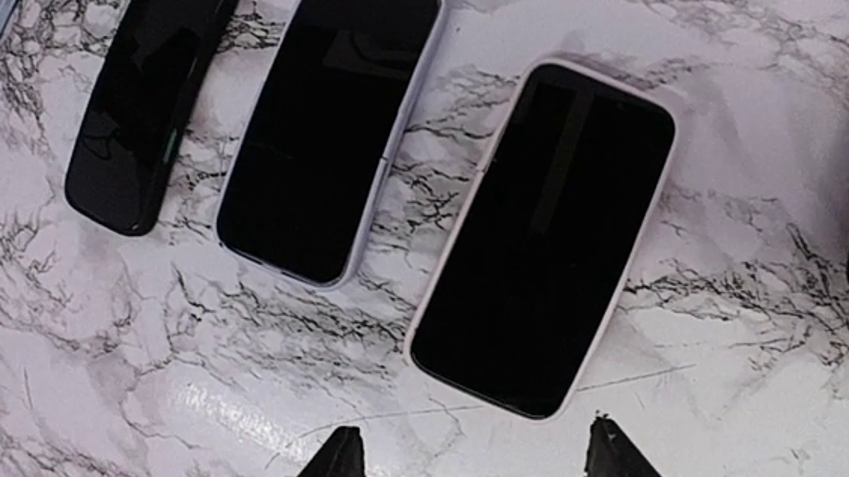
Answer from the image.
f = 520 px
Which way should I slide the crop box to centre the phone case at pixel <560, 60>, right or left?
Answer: right
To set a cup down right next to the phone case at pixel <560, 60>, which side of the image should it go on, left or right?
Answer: right
